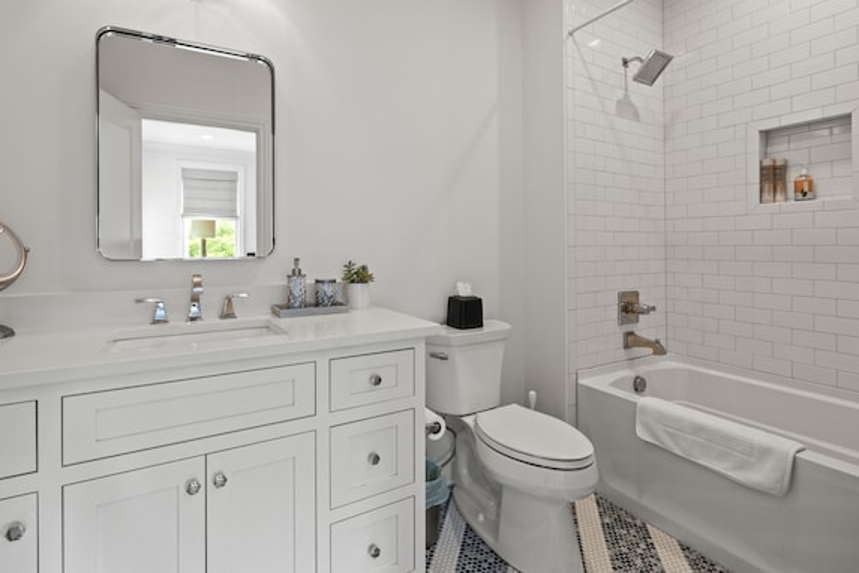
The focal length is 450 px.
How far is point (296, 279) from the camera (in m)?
1.786
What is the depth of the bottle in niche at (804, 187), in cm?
215.0
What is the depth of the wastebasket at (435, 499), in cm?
182.6
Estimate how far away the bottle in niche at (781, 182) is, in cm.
225.8
